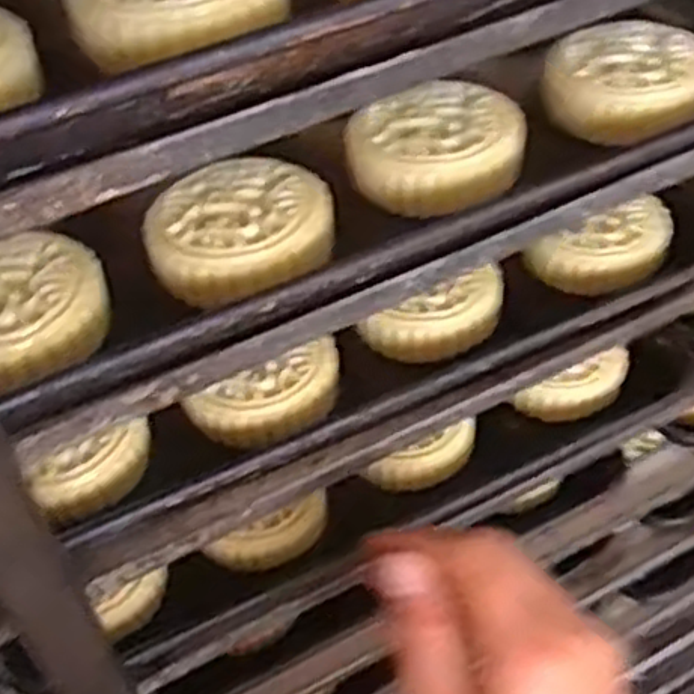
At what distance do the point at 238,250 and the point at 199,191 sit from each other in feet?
0.130

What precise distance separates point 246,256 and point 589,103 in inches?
6.70

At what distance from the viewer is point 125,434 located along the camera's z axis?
0.421 meters

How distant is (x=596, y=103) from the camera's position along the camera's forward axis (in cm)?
41.7

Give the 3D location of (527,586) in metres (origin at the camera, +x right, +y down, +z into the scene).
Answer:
(0.064, 0.085, 0.355)

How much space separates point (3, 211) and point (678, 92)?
0.945ft

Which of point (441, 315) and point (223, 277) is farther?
point (441, 315)

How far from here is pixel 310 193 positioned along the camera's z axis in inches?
14.99

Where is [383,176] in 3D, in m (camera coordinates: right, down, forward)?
(0.015, -0.070, 0.394)

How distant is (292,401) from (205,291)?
93 mm

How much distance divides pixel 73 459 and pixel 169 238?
4.44 inches

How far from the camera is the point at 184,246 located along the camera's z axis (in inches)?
14.44

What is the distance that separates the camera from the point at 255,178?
15.27 inches

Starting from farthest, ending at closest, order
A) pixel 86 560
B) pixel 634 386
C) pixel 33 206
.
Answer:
1. pixel 634 386
2. pixel 86 560
3. pixel 33 206

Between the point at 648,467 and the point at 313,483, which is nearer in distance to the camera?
the point at 313,483

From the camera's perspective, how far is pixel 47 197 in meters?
0.266

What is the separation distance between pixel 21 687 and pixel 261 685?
0.147m

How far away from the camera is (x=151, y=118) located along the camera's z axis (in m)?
0.284

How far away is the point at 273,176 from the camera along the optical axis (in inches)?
15.29

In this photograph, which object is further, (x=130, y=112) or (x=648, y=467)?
(x=648, y=467)

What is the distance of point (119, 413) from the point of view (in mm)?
338

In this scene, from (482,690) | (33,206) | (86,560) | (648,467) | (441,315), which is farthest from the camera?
(648,467)

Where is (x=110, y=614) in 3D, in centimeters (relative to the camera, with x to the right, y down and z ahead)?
(-11.4, 12.8, 47.4)
